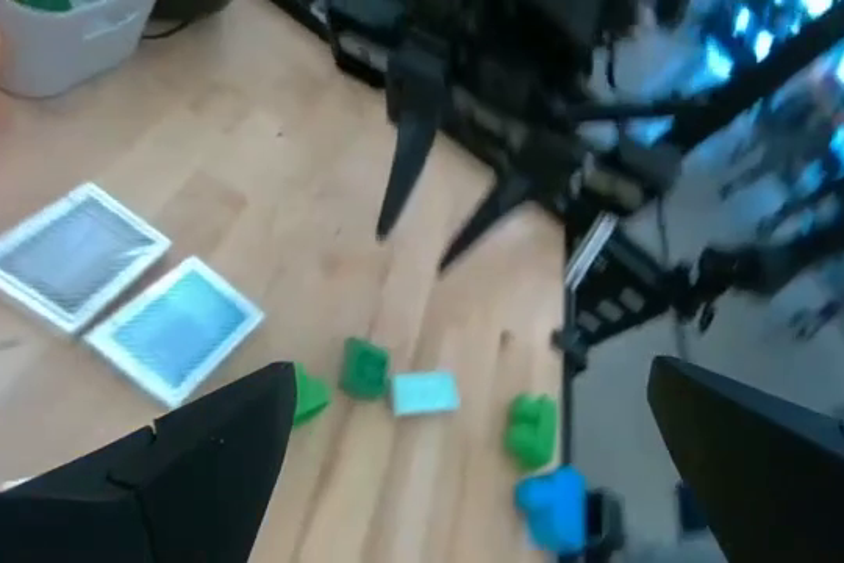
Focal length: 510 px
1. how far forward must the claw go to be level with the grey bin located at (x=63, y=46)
about 0.270 m
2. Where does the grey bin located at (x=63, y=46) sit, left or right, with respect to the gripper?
left
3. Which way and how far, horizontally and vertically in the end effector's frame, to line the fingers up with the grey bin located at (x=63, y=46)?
0.250 m to the left; 0.092 m up
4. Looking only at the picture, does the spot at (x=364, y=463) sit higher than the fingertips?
no
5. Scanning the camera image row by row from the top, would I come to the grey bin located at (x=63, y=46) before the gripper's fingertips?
yes
